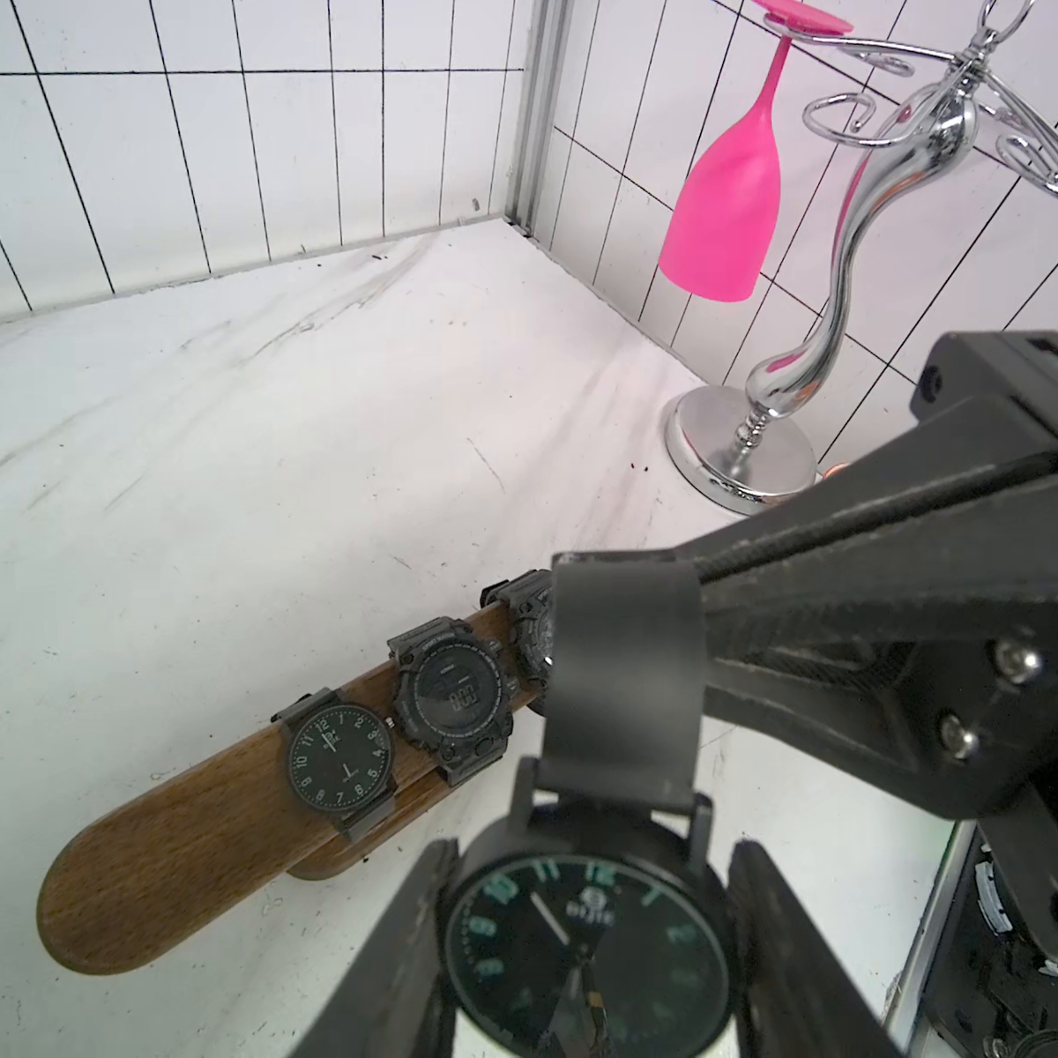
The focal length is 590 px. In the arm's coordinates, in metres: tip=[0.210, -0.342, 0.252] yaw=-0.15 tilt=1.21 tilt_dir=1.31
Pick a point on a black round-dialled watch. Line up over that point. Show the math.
Black round-dialled watch: at (588, 952)
Spot straight below the gripper: (578, 865)
Offset right in the picture ≈ -0.002 m
Offset up in the picture ≈ -0.012 m
Picture right, in the arm's axes = (cos(yaw), sin(yaw)) = (cos(-0.15), sin(-0.15)) = (0.989, -0.149)
Picture up, in the arm's axes = (-sin(yaw), cos(yaw)) = (0.149, 0.989)
Move = offset right × picture right + offset up × picture up = -0.002 × (0.989, -0.149) + (-0.012) × (0.149, 0.989) = (-0.004, -0.012) m
New position = tip + move = (0.210, -0.342) + (-0.004, -0.012) = (0.206, -0.354) m
Length of the move = √((-0.004)² + (-0.012)²) = 0.013 m
Lined up before the move (within 0.02 m)? 0.013 < 0.02, so yes
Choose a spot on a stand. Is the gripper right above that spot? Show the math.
Stand: at (167, 852)
Spot straight below the gripper: (578, 865)
Offset right in the picture ≈ -0.104 m
Offset up in the picture ≈ 0.033 m
Picture right, in the arm's axes = (cos(yaw), sin(yaw)) = (cos(-0.15), sin(-0.15)) = (0.989, -0.149)
Picture up, in the arm's axes = (-sin(yaw), cos(yaw)) = (0.149, 0.989)
Move = offset right × picture right + offset up × picture up = -0.104 × (0.989, -0.149) + 0.033 × (0.149, 0.989) = (-0.098, 0.048) m
New position = tip + move = (0.210, -0.342) + (-0.098, 0.048) = (0.112, -0.294) m
Length of the move = √((-0.098)² + 0.048²) = 0.109 m
Lined up (within 0.02 m)? 0.109 ≥ 0.02, so no
